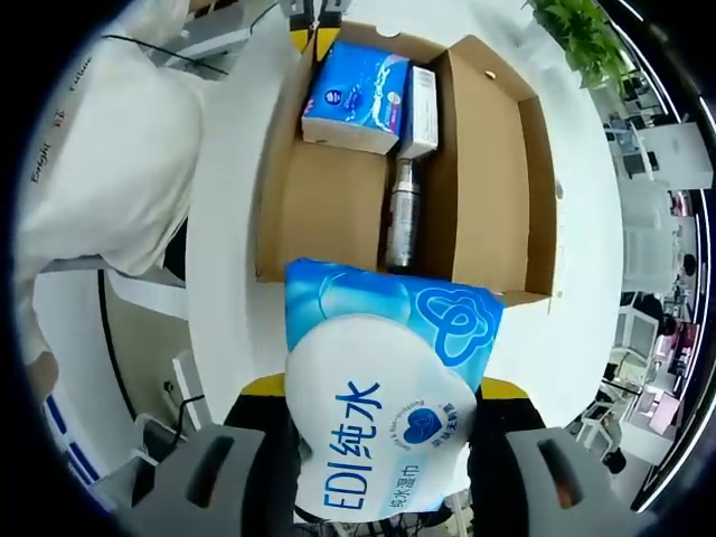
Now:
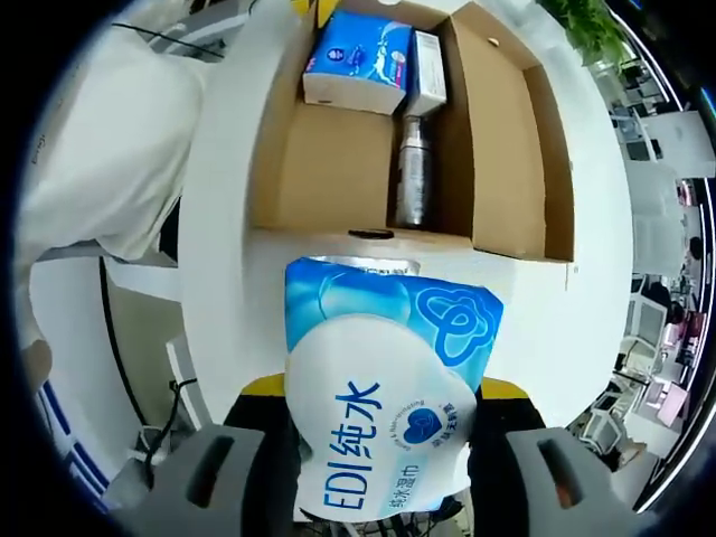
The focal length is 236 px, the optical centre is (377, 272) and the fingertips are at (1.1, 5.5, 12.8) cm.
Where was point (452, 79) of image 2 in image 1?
[445, 119]
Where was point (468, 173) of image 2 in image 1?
[453, 216]
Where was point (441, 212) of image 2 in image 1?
[426, 254]
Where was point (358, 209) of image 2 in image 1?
[351, 250]
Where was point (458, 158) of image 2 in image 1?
[445, 203]
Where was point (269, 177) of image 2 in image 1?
[268, 223]
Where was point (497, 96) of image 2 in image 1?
[488, 136]
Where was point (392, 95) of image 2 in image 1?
[386, 140]
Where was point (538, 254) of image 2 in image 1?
[518, 289]
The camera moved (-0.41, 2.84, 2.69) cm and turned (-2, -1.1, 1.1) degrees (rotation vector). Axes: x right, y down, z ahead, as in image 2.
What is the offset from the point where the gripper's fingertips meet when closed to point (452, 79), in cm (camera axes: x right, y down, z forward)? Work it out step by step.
In image 1: (445, 119)
Lens distortion: too large to triangulate
Depth by eye ≈ 16.3 cm
Right of the camera ≈ 7.3 cm
Down from the camera ≈ -18.8 cm
Offset = (right, down, depth) − fingertips = (7.3, -18.8, 16.3) − (1.1, 5.5, 12.8) = (6.2, -24.3, 3.5) cm
Would the fingertips close on that exact spot? no
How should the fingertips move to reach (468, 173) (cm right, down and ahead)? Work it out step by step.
In image 1: (453, 216)
Lens distortion: too large to triangulate
Depth by eye ≈ 16.3 cm
Right of the camera ≈ 7.1 cm
Down from the camera ≈ -7.7 cm
Offset = (right, down, depth) − fingertips = (7.1, -7.7, 16.3) − (1.1, 5.5, 12.8) = (6.0, -13.2, 3.5) cm
Would the fingertips close on that exact spot? no
